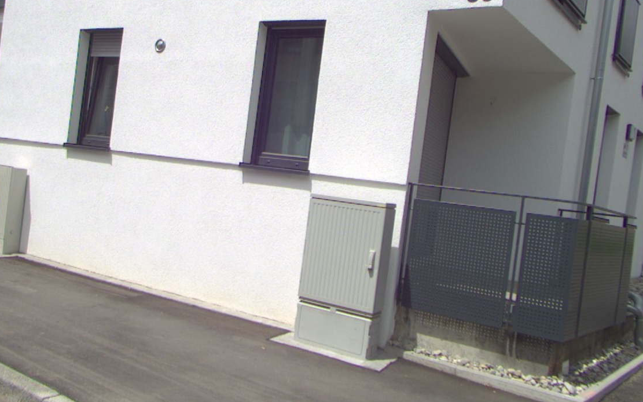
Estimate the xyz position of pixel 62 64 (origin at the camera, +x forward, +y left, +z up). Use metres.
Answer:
(7.59, 3.64, 1.86)

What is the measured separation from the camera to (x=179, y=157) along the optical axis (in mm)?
6724

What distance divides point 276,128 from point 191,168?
1122 mm

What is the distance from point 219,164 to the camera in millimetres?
6541

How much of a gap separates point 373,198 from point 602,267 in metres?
2.16

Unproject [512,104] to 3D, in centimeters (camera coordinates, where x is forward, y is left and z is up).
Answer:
(777, -241, 120)

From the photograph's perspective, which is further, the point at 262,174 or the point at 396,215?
the point at 262,174

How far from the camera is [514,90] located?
25.4 feet

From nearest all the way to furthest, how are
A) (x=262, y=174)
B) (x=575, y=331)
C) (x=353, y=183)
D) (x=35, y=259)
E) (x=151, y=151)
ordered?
(x=575, y=331) → (x=353, y=183) → (x=262, y=174) → (x=151, y=151) → (x=35, y=259)

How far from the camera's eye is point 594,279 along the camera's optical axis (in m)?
5.65

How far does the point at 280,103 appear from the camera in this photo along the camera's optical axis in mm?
6727

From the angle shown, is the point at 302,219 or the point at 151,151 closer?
the point at 302,219

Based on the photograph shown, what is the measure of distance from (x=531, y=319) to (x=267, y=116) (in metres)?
3.33

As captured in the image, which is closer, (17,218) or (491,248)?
(491,248)

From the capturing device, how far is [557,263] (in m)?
5.20

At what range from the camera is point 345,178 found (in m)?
5.91

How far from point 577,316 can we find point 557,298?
0.95 ft

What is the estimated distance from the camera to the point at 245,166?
624 centimetres

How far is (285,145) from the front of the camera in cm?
663

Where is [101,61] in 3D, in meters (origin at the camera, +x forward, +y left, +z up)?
(7.72, 3.12, 1.91)

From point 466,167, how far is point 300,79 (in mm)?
2702

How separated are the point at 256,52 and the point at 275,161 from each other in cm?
121

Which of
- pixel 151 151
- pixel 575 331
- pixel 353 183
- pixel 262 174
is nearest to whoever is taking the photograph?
pixel 575 331
